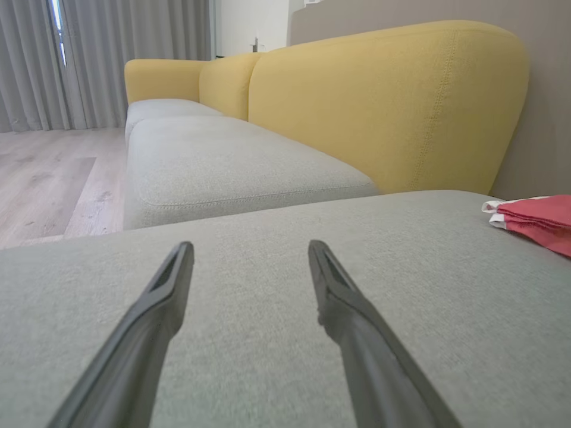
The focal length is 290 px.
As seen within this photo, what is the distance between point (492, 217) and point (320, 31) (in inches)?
53.35

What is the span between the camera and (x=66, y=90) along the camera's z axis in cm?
273.5

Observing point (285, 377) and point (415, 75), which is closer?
point (285, 377)

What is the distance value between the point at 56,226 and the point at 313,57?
45.46 inches

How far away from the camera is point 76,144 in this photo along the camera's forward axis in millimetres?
2250

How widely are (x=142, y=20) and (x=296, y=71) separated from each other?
8.958ft

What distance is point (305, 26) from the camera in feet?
5.149

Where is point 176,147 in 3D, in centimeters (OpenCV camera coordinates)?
(-29.2, -18.0, 75.8)

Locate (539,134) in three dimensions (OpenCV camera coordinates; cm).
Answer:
(60.0, -18.8, 74.9)

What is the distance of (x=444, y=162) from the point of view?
2.284 feet

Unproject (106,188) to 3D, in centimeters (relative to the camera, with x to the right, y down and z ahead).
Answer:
(-93.9, -13.9, 143.0)

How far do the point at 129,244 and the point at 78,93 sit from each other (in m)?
3.449

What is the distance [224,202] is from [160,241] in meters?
0.246

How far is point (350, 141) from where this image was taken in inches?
33.49

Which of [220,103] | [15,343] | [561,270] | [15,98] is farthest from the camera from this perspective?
[15,98]

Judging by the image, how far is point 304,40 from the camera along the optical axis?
1590 mm

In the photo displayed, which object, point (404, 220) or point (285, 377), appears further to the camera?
point (404, 220)

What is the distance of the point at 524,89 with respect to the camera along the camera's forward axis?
0.720 m

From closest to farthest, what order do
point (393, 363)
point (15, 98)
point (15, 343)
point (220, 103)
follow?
point (393, 363) → point (15, 343) → point (220, 103) → point (15, 98)

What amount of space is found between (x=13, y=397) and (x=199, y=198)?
41.6 cm

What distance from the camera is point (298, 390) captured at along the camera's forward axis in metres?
0.157

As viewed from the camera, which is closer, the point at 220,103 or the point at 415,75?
the point at 415,75

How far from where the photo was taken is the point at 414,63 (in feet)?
2.204
